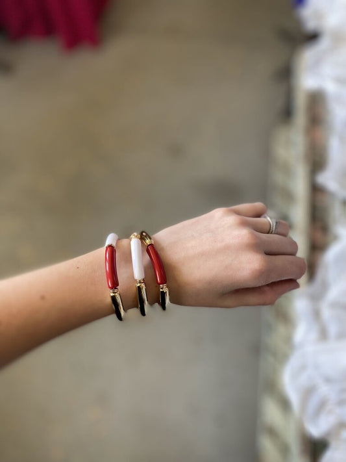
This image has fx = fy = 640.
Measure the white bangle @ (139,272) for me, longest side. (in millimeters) 65
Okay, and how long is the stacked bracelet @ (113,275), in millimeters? 68
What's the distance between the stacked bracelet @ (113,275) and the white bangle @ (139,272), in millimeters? 20
